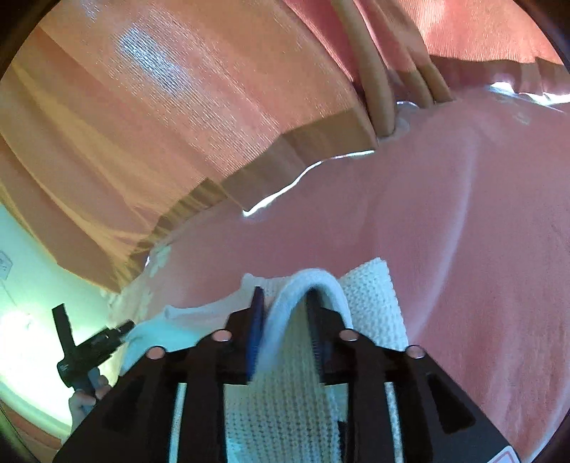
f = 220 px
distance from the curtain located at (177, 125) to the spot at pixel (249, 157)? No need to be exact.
121 mm
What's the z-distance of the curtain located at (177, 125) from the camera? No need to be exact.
255 mm
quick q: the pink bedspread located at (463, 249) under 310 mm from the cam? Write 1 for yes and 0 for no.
1
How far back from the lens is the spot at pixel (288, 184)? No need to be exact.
354 mm
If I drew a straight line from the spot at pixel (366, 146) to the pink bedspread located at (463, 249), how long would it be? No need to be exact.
208 mm
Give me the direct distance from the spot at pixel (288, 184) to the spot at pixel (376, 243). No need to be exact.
199 mm
